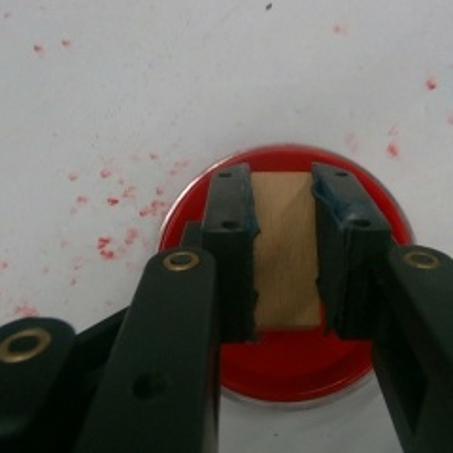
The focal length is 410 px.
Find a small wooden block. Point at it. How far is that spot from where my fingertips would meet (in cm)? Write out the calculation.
Where the fingertips would meet: pixel (276, 209), depth: about 10.8 cm
Small wooden block: pixel (287, 251), depth: about 10.5 cm
Ahead = object depth - fingertip depth = 10.5 - 10.8 = -0.3 cm
Right of the fingertips: about 0.3 cm
Down from the fingertips: about 1.1 cm
Total distance = sqrt(ahead^2 + right^2 + down^2) = sqrt((-0.3)^2 + 0.3^2 + 1.1^2) = 1.2 cm
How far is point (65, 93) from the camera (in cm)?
16.0
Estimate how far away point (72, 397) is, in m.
0.061
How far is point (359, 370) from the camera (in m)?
0.112
